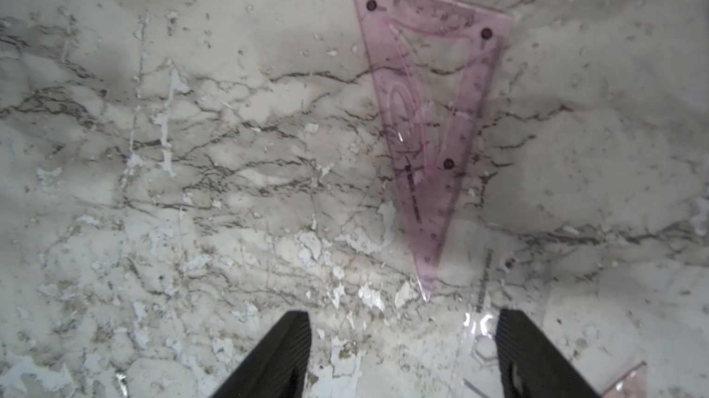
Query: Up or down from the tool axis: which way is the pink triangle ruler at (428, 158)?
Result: Up.
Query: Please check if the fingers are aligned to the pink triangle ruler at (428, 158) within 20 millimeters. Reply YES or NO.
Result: NO.
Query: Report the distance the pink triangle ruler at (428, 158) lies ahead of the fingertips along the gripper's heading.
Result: 5.2 centimeters.
